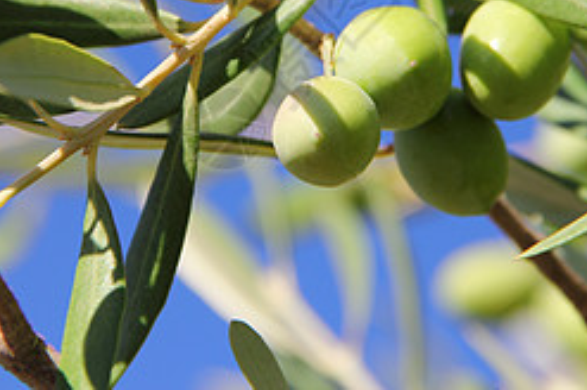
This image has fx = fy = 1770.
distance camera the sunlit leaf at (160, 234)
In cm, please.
25.7 cm.
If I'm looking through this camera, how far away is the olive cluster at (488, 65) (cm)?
It's about 28.5 cm away.
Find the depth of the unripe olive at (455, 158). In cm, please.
29.5 cm or so.
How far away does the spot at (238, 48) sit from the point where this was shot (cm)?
26.4 cm or so.
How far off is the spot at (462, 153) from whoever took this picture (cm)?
That's 29.5 cm.
